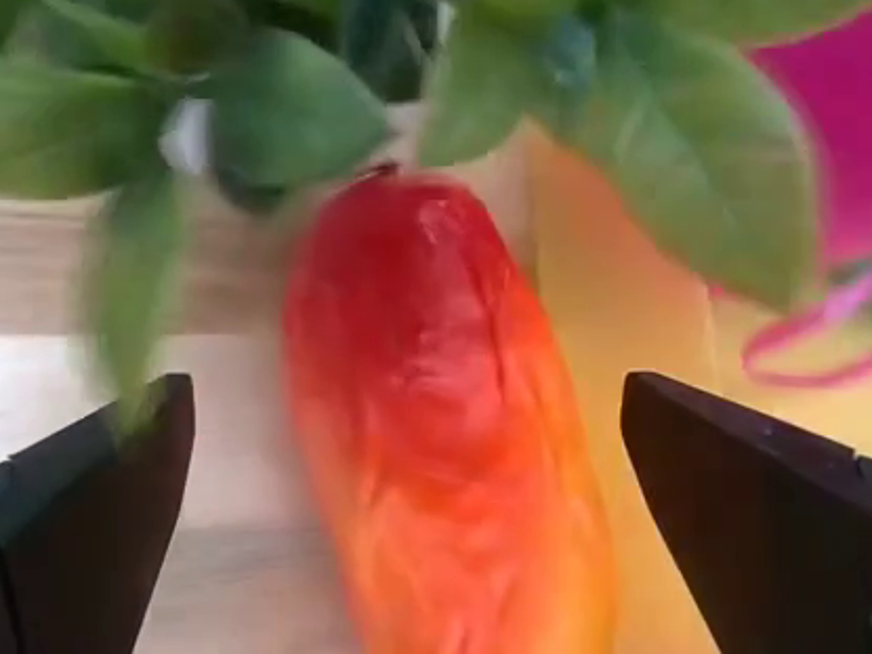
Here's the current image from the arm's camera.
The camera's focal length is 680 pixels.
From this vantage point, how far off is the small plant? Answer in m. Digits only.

0.075

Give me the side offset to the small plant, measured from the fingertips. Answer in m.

left 0.020

